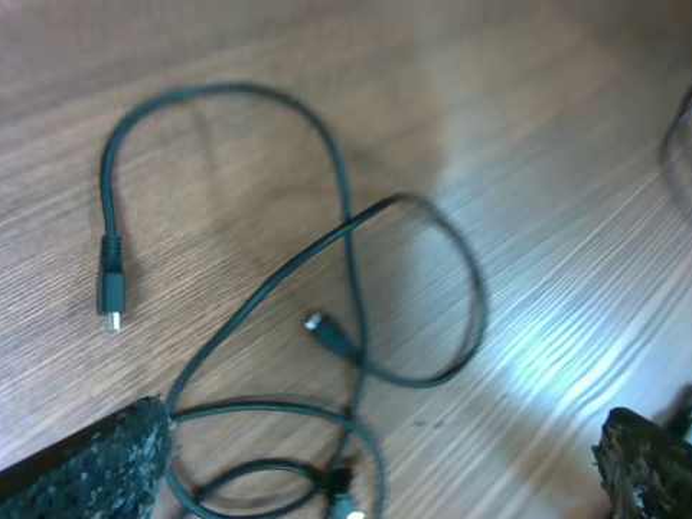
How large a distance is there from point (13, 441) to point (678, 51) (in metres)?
0.745

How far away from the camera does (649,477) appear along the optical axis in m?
0.074

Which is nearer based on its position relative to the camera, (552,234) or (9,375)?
(9,375)

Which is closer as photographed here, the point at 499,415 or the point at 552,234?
the point at 499,415

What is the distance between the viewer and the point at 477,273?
378 mm

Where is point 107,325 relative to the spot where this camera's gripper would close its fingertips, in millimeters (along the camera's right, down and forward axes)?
(-134, 1, 164)

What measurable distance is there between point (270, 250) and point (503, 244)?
20.3 cm

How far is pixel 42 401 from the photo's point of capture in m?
0.253

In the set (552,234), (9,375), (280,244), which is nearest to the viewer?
(9,375)

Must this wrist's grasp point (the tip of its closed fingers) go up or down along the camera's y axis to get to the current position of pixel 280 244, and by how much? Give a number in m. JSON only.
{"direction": "up", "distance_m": 0.044}

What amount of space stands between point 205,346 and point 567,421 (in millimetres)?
322

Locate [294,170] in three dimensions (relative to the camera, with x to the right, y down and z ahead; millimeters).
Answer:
(-34, -60, 321)

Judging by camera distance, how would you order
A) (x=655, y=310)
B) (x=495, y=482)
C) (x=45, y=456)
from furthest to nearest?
1. (x=655, y=310)
2. (x=495, y=482)
3. (x=45, y=456)

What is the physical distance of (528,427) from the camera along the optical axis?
1.265 ft

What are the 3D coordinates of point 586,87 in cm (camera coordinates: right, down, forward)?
(24.9, -17.9, 46.2)

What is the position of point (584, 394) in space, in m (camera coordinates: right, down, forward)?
(0.225, 0.127, 0.419)

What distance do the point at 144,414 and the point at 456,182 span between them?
0.328 meters

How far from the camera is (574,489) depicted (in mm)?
402

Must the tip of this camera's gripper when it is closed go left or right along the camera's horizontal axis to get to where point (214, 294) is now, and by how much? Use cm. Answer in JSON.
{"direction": "left", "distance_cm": 8.7}

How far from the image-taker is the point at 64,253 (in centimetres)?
26.3

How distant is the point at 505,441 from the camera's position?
374mm

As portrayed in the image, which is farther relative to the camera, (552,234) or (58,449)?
(552,234)

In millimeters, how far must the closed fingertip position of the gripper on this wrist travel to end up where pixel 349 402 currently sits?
235

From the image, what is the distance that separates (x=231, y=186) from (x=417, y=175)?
0.142 metres

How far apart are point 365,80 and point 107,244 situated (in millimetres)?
210

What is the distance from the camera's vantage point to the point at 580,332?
0.424 m

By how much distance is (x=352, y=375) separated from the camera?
324mm
